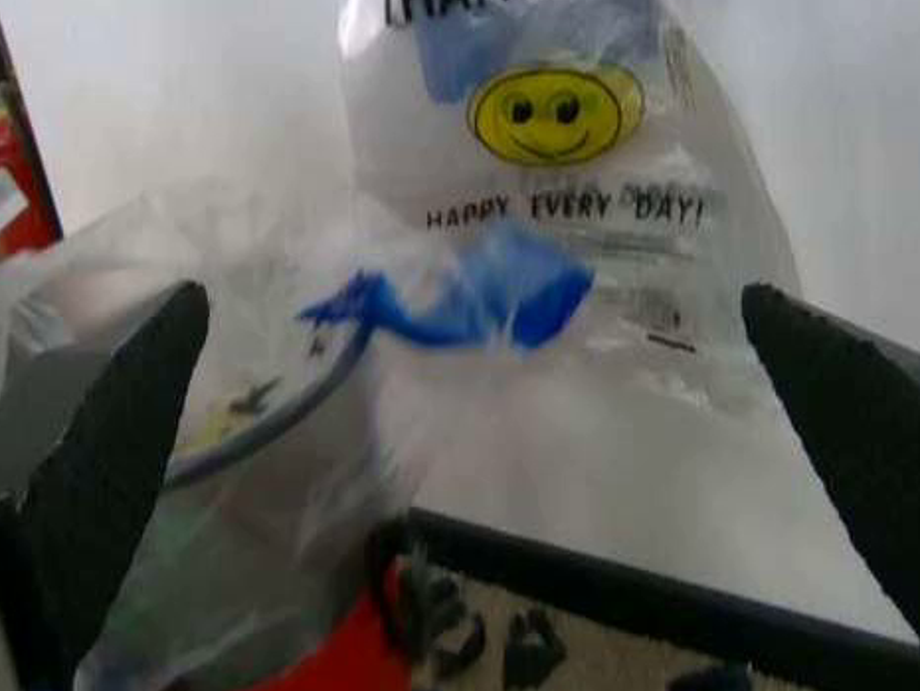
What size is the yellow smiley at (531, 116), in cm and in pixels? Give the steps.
Physical size ≈ 12.3 cm
Opposite edges: (469, 116), (642, 116)
Apparent size = 642 − 469 = 173 px
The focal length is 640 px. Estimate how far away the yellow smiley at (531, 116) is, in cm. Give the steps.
Distance from the camera = focal length × physical size ÷ apparent size = 640 × 12.3 ÷ 173 = 45.5 cm
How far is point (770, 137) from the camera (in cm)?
39.8
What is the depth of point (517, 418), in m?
0.58
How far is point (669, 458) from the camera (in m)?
0.51
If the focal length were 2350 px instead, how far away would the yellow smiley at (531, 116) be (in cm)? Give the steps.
Distance from the camera = focal length × physical size ÷ apparent size = 2350 × 12.3 ÷ 173 = 167.1 cm
